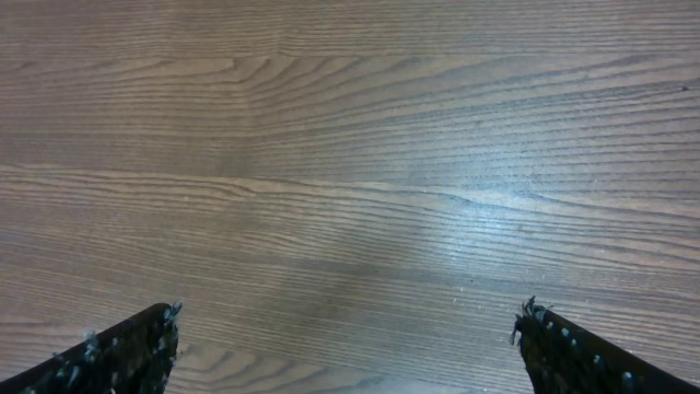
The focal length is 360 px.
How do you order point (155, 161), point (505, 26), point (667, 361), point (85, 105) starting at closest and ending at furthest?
1. point (667, 361)
2. point (505, 26)
3. point (155, 161)
4. point (85, 105)

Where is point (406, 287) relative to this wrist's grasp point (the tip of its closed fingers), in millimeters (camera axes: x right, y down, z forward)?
(48, 42, 206)

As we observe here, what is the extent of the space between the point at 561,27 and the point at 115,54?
1.479 ft

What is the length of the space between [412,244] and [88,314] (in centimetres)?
33.4

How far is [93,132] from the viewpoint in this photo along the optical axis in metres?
0.381

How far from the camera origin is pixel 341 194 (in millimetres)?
321

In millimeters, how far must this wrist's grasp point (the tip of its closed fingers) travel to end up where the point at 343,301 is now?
222

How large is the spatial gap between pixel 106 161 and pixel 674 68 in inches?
20.93

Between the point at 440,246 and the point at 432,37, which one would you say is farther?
the point at 432,37

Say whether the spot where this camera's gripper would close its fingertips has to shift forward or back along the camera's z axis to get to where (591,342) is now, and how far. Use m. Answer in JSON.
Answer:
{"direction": "back", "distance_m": 0.022}

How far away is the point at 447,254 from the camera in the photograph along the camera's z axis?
0.298 m

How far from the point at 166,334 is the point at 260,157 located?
0.856 feet

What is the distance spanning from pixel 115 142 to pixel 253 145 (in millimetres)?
159

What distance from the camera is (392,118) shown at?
321 mm

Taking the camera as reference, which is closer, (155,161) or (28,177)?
(155,161)

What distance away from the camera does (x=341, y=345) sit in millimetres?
306

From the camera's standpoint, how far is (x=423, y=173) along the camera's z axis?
0.310 metres

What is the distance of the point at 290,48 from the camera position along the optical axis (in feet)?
1.145

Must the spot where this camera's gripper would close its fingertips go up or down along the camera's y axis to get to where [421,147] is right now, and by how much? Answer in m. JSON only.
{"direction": "up", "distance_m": 0.078}

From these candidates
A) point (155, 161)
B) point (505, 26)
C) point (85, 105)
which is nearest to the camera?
point (505, 26)

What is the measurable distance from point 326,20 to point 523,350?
0.336 metres

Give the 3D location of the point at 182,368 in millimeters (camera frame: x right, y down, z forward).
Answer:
(-160, 161, 332)

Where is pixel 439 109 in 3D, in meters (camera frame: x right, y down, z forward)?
(0.078, -0.078, 0.314)

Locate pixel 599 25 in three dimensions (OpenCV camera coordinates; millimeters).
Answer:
(210, -146, 298)

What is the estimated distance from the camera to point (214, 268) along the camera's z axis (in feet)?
1.104

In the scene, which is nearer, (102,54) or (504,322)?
(504,322)

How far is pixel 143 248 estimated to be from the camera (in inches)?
13.92
